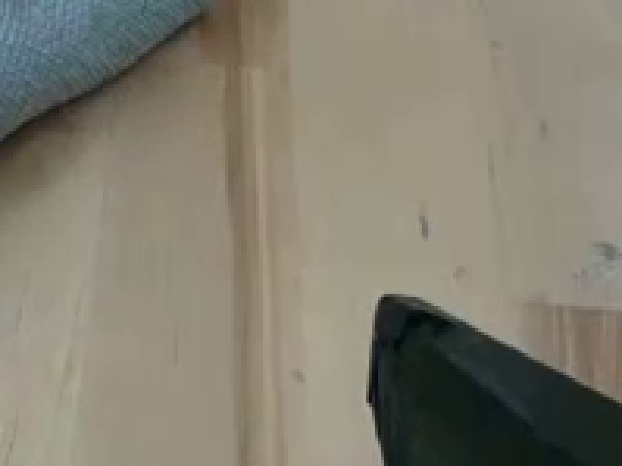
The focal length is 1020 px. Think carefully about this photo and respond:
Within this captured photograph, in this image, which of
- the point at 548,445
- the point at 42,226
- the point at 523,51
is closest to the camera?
the point at 548,445

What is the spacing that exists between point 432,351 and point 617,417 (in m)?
0.017

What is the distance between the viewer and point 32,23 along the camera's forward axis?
0.217 metres

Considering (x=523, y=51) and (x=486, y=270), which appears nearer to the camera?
(x=486, y=270)

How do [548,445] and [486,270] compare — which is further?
[486,270]

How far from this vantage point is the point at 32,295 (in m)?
0.202

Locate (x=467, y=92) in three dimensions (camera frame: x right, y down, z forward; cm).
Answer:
(3.7, -3.5, 25.9)

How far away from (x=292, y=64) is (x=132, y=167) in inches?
2.09

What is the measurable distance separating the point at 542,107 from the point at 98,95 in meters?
0.107

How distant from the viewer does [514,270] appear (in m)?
0.228

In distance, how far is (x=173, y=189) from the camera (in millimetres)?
225

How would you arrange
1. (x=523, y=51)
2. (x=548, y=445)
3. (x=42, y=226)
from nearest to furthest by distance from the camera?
1. (x=548, y=445)
2. (x=42, y=226)
3. (x=523, y=51)

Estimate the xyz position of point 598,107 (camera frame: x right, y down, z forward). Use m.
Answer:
(0.068, -0.031, 0.263)

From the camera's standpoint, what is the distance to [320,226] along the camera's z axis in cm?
22.6

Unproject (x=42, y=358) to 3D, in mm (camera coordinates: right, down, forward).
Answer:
(-53, 25, 194)

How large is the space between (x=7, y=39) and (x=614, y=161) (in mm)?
142

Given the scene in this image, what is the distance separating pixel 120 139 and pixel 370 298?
0.067 metres

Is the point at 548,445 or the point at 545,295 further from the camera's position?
the point at 545,295

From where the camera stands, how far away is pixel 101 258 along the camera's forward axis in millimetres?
211

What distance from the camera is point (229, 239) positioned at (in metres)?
0.220

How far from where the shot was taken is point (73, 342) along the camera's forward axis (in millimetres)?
198

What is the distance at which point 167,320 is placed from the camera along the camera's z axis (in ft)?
0.672

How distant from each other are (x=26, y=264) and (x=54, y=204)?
0.017 metres
